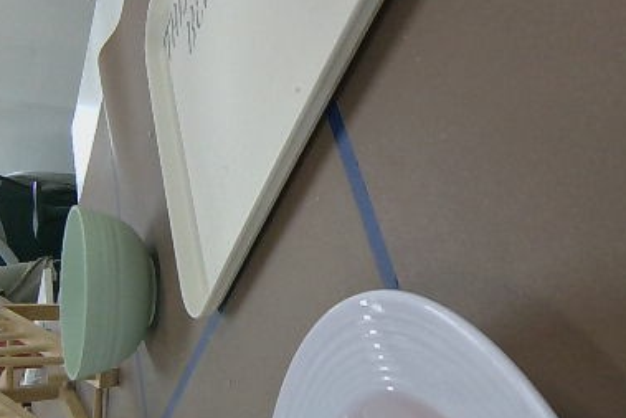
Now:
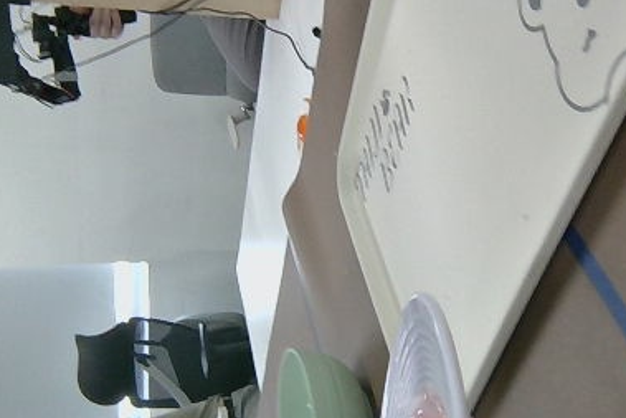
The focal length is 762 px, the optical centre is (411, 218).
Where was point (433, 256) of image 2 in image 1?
[223, 126]
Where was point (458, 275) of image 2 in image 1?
[240, 146]
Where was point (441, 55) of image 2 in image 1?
out of view
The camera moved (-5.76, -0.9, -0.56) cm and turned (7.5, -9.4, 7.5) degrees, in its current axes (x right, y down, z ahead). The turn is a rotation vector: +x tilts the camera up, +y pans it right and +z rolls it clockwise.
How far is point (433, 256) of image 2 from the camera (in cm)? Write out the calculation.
Match in image 1: (223, 126)
Lens distortion: small
Without the rotation = (223, 126) rotated by (-7.5, 9.4, -7.5) degrees = (348, 244)
Shift in x = 348 − 433 = -85 px
Pixels from centre = 348 − 411 = -63 px
Depth = (focal length × move right − pixels from centre × move ahead) ÷ shift = (762 × (-5.76) − (-63) × (-0.56)) ÷ (-85) = (-4389.12 − 35.28) ÷ (-85) = -4424.4 ÷ (-85) = 52.1 cm
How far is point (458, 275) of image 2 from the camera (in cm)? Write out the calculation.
Match in image 1: (240, 146)
Lens distortion: small
Without the rotation = (240, 146) rotated by (-7.5, 9.4, -7.5) degrees = (367, 261)
Shift in x = 367 − 458 = -91 px
Pixels from centre = 367 − 411 = -44 px
Depth = (focal length × move right − pixels from centre × move ahead) ÷ shift = (762 × (-5.76) − (-44) × (-0.56)) ÷ (-91) = (-4389.12 − 24.64) ÷ (-91) = -4413.76 ÷ (-91) = 48.5 cm
